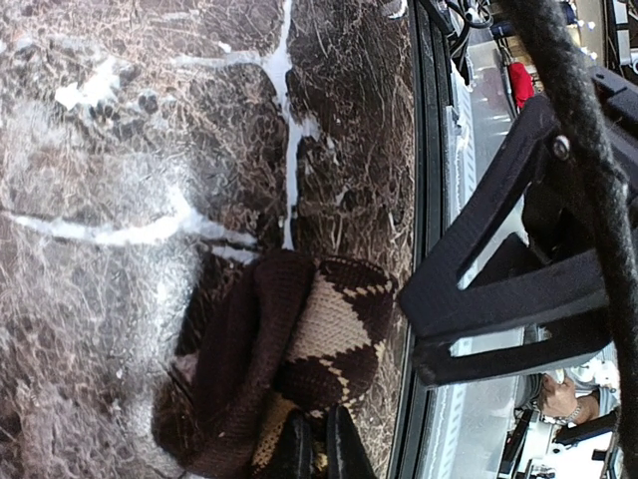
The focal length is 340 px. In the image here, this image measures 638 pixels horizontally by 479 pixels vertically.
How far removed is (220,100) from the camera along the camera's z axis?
9.7 cm

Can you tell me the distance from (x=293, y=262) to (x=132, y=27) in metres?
0.083

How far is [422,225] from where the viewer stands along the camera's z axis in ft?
0.656

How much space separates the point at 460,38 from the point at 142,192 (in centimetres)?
38.6

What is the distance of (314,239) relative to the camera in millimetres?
127

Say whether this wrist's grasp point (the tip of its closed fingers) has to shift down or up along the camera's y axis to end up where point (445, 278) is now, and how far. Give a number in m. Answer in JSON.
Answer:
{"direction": "up", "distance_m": 0.042}

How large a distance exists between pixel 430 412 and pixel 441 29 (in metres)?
0.333

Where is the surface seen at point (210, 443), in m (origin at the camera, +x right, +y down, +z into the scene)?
(-0.026, 0.053, 0.076)

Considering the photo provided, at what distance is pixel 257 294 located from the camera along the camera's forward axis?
0.088 meters

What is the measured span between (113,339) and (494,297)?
0.093 m

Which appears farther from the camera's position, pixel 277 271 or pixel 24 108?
pixel 277 271

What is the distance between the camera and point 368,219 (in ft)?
0.507

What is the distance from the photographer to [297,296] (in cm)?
9.2

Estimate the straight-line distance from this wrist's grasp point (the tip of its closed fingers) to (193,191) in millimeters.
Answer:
74

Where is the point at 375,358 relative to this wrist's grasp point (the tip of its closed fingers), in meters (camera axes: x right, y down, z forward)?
(0.017, -0.016, 0.008)

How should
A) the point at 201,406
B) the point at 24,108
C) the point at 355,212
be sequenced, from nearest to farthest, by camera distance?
the point at 24,108 < the point at 201,406 < the point at 355,212

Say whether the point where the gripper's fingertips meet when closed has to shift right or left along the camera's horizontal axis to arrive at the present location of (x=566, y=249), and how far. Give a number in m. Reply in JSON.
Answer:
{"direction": "right", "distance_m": 0.081}

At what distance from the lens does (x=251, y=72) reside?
4.20 inches

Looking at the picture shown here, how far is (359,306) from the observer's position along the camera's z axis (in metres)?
0.094

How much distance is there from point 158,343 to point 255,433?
3.5 centimetres

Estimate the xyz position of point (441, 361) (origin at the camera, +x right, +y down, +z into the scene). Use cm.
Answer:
(4.6, 4.2, 10.9)

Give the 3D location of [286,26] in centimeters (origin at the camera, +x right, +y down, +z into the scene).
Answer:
(-1.0, -8.6, 12.0)

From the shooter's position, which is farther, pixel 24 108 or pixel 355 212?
pixel 355 212

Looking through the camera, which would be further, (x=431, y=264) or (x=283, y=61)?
(x=283, y=61)

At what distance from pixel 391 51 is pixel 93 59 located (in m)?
0.175

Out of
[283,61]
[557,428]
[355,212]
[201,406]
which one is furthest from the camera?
[557,428]

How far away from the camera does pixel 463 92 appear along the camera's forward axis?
291mm
